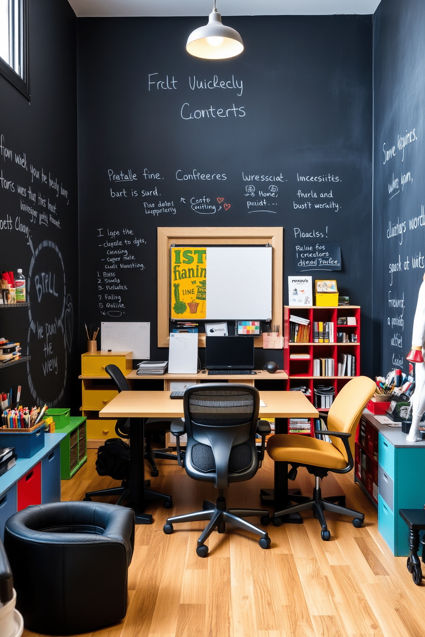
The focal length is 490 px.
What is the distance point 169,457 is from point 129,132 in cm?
334

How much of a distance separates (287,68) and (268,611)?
16.2 feet

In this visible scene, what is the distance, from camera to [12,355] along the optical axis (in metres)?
3.04

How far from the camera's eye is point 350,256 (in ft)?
17.1

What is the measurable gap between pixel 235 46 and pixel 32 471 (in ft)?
9.72

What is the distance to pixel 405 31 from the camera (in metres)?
4.12

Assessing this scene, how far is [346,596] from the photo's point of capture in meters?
2.42

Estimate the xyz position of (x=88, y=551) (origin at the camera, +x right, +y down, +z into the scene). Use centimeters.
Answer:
(-52, 98, 207)

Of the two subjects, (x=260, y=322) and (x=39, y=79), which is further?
(x=260, y=322)

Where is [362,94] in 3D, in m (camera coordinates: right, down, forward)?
(1.56, -2.34, 5.15)

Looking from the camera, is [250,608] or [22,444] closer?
[250,608]

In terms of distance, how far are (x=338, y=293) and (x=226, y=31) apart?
281cm

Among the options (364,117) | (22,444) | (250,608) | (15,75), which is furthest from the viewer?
(364,117)

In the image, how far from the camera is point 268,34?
516 centimetres

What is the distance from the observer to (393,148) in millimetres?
4457

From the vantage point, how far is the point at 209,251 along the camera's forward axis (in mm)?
5145

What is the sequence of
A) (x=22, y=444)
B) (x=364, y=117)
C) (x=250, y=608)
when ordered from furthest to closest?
(x=364, y=117)
(x=22, y=444)
(x=250, y=608)

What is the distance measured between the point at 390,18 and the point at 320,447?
3.94 meters

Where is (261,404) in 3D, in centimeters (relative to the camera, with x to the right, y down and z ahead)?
(34, 60, 343)

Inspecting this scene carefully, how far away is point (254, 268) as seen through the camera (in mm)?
5145

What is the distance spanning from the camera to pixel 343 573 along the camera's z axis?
2619 millimetres

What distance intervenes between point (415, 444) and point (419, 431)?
112mm

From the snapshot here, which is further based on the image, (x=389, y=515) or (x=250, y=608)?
(x=389, y=515)
